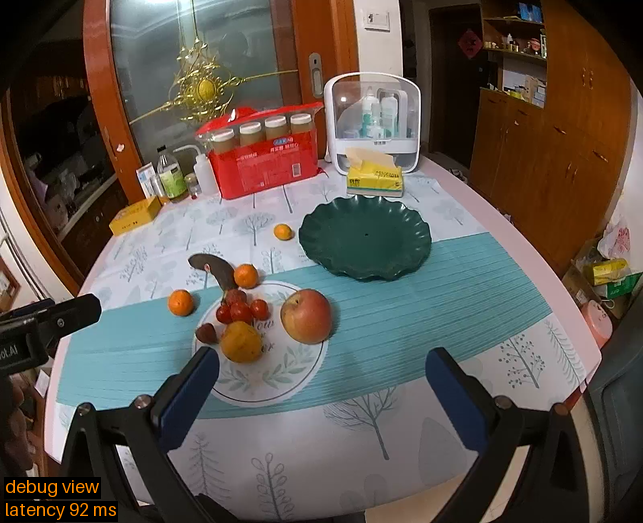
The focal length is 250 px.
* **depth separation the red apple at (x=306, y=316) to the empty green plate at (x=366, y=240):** 6.1 in
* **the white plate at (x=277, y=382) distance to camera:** 11.1 in
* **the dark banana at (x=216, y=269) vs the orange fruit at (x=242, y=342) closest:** The orange fruit
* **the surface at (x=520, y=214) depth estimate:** 57.3 in
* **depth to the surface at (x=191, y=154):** 25.0 in
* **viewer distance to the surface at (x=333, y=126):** 21.7 in
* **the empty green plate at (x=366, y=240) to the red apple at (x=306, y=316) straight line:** 8.5 in
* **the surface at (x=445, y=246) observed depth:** 16.7 in
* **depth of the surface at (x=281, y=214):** 21.4 in
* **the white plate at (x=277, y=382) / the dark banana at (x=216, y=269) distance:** 8.9 in
